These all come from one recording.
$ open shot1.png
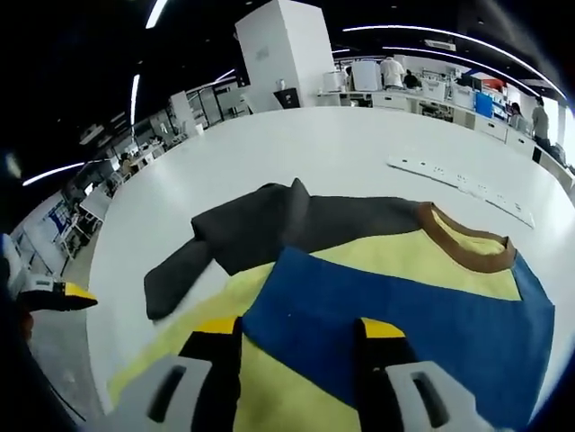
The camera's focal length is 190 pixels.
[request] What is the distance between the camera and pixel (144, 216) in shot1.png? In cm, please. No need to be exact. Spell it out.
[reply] thirty-three centimetres
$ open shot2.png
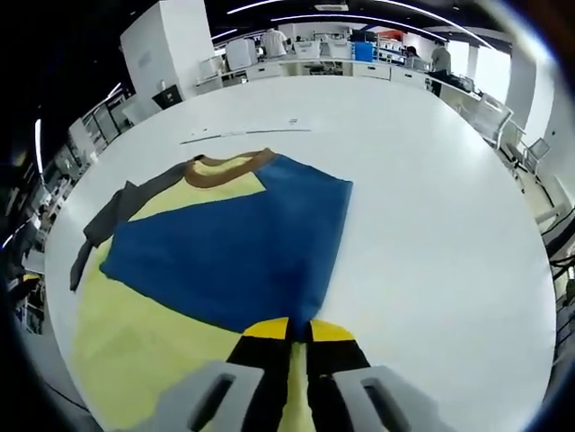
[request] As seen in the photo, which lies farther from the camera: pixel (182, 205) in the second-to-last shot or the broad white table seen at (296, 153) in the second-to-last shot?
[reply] the broad white table seen at (296, 153) in the second-to-last shot
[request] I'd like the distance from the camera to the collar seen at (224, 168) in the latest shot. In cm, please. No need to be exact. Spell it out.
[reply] twenty-two centimetres
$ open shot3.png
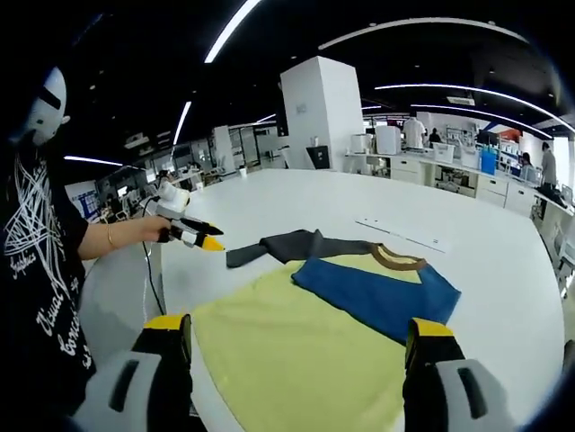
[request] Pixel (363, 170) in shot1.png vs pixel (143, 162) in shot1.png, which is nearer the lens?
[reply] pixel (363, 170) in shot1.png
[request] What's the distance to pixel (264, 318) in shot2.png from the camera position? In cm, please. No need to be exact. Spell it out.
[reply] eleven centimetres
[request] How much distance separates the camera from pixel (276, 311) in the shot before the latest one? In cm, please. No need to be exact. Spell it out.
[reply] eleven centimetres
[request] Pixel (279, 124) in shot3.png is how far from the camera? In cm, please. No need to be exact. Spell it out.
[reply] three hundred twenty-nine centimetres
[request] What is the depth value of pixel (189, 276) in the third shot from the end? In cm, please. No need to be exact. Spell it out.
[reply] seventeen centimetres
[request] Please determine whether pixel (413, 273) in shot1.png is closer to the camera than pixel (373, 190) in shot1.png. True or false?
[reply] true
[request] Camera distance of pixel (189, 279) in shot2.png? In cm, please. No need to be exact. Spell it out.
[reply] fourteen centimetres
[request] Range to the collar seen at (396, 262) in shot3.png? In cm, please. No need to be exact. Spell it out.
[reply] thirty-six centimetres
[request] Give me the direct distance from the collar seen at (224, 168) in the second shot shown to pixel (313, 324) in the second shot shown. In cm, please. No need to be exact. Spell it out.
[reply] twenty-one centimetres
